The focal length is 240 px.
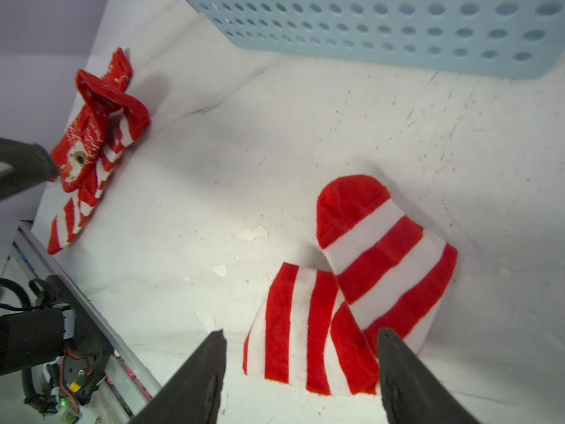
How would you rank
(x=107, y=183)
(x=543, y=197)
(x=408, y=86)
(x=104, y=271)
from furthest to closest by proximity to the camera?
(x=107, y=183)
(x=104, y=271)
(x=408, y=86)
(x=543, y=197)

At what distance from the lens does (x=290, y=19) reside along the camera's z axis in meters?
0.173

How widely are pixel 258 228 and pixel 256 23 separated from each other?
0.164 meters

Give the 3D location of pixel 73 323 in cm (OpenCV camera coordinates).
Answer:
(-27.2, 13.6, 33.5)

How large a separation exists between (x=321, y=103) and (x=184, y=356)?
10.13 inches

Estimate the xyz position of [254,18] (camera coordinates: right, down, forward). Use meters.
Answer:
(-0.022, -0.149, 0.195)

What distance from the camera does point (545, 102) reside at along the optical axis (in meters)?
0.128

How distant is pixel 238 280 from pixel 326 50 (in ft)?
0.657

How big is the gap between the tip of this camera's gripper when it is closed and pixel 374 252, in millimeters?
62

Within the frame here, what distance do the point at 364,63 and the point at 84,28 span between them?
58.3cm

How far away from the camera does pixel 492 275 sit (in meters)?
0.131

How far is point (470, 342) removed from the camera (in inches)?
5.20

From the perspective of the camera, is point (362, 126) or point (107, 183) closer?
point (362, 126)

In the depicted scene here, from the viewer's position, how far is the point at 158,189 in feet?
0.997

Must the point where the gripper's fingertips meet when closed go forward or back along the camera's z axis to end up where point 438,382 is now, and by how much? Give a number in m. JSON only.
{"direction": "back", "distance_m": 0.031}

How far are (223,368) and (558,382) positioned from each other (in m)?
0.166

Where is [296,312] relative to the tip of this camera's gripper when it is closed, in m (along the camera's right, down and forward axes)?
(0.003, 0.017, 0.072)

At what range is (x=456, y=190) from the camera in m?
0.145

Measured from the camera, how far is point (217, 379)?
0.296ft

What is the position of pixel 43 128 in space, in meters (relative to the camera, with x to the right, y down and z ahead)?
(-0.456, -0.149, 0.486)

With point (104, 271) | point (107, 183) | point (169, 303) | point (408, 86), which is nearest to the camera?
point (408, 86)

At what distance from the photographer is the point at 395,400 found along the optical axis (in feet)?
0.261

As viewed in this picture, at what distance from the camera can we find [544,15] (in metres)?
0.095

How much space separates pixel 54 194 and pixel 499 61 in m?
0.633

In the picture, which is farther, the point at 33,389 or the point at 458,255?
the point at 33,389

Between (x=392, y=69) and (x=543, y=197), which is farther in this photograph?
(x=392, y=69)

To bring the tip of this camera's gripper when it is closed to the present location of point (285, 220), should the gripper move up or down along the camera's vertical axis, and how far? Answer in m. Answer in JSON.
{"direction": "up", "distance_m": 0.042}
